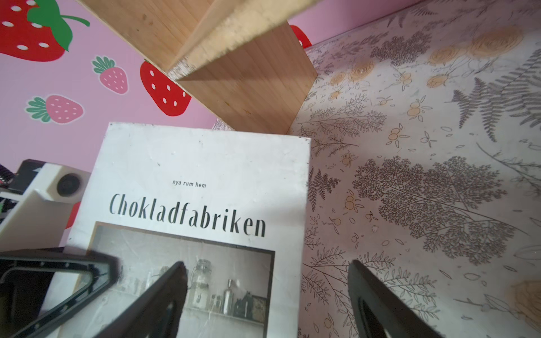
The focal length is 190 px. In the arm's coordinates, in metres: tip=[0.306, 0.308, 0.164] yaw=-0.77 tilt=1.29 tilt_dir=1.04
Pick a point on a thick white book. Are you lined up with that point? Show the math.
Thick white book: pixel (194, 196)
Going straight down, the gripper lands at: (363, 307)
Gap right in the image ≈ -0.057 m
Gap up in the image ≈ 0.059 m
Image right, in the arm's axes = (cos(yaw), sin(yaw)) = (cos(-0.77), sin(-0.77)) = (0.718, -0.696)
Image up, in the arm's axes = (-sin(yaw), cos(yaw)) = (0.696, 0.718)
Move = gap right × image right + gap up × image up = -0.057 × (0.718, -0.696) + 0.059 × (0.696, 0.718) = (0.000, 0.082) m
Target = tip + move = (0.306, 0.308) + (0.000, 0.082) = (0.306, 0.390) m
Distance to move = √(0.000² + 0.082²) = 0.082 m
Lined up (within 0.02 m)? 0.082 ≥ 0.02, so no
